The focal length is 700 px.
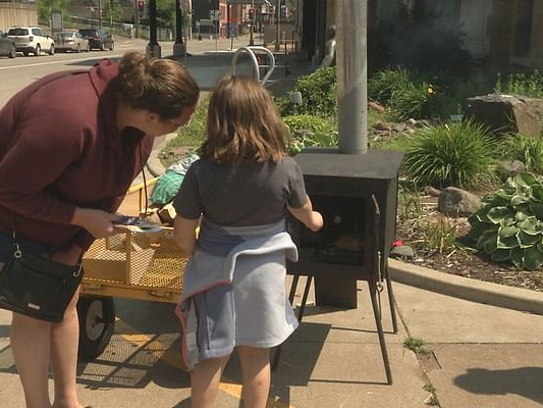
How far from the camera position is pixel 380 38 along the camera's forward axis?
1605 centimetres

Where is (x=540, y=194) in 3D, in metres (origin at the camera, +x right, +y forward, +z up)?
(1.97, 5.07, 0.07)

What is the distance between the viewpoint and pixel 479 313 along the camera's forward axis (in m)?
4.41

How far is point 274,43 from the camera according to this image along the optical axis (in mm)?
50886

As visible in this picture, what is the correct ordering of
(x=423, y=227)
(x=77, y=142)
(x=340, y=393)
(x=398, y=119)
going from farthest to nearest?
(x=398, y=119)
(x=423, y=227)
(x=340, y=393)
(x=77, y=142)

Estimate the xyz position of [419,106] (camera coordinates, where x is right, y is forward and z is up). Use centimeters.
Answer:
(234, 1104, 154)

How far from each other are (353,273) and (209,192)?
4.08ft

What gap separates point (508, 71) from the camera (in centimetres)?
1633

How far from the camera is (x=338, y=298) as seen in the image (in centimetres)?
454

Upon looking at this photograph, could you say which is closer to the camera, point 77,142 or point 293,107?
point 77,142

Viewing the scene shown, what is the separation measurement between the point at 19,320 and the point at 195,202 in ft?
2.85

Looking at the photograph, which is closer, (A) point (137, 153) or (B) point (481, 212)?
(A) point (137, 153)

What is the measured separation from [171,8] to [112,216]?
7761cm

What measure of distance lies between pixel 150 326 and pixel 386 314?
148 centimetres

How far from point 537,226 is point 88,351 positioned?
3.18 meters

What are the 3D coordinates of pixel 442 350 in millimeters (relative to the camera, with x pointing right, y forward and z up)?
(964, 3918, -823)

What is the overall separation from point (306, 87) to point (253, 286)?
9.02 m

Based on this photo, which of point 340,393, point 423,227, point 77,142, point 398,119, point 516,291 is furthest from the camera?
point 398,119

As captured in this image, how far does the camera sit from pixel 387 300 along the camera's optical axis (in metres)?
4.68

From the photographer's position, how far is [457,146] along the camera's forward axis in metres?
6.75

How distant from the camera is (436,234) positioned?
5290 mm

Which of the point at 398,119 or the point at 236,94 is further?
the point at 398,119

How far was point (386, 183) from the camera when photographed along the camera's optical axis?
3.44m
